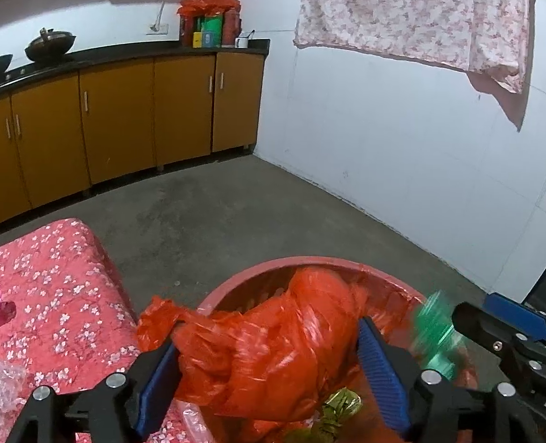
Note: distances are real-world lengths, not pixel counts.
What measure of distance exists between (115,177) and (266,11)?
141.1 cm

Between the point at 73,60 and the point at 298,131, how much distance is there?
155.9 cm

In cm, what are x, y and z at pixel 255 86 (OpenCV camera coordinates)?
(-11.7, -89.6, 168.8)

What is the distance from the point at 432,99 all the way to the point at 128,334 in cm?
127.2

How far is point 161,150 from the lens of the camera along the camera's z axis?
1514 millimetres

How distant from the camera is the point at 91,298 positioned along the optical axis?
0.731 ft

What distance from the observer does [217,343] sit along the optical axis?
91mm

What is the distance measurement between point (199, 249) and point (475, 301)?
1.185 metres

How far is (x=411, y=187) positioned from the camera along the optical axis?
1185mm

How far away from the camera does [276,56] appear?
1.543 meters

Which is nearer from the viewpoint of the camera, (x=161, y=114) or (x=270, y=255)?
(x=270, y=255)

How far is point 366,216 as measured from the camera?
1.423 m

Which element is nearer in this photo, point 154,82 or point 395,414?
point 395,414

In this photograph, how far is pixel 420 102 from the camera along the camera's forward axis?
101.6 cm

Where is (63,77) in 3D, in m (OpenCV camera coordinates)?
(-0.987, -0.725, 0.918)

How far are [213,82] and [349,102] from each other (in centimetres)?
79.3

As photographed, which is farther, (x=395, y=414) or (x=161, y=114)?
(x=161, y=114)

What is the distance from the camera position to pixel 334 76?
4.273 feet

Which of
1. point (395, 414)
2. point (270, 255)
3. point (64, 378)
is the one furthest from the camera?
point (270, 255)

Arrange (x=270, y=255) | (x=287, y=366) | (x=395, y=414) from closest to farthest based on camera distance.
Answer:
(x=395, y=414)
(x=287, y=366)
(x=270, y=255)

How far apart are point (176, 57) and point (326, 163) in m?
1.034

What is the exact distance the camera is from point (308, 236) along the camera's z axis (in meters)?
1.213

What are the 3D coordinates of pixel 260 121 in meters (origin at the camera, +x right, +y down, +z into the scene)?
(-0.089, -0.688, 1.842)
